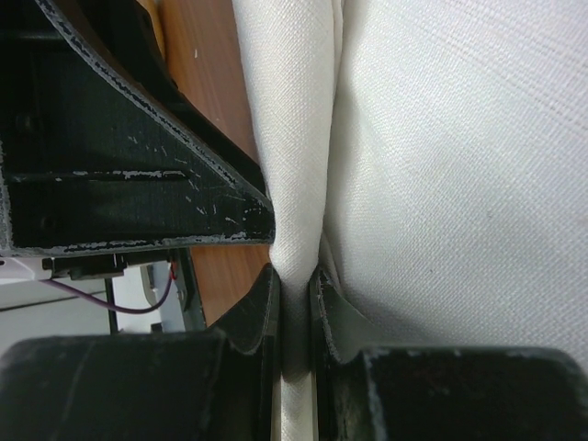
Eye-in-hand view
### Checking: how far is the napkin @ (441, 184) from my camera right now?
9.1 centimeters

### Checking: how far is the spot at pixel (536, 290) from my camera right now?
7.3 centimeters

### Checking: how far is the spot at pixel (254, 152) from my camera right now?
20.7 centimeters

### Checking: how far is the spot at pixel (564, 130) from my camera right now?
6.5 centimeters

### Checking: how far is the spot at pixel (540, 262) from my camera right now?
7.2 centimeters

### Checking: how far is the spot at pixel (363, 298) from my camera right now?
12.6 centimeters

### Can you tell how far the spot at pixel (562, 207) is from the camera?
6.7 centimeters

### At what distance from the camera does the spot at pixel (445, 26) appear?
8.4 centimeters

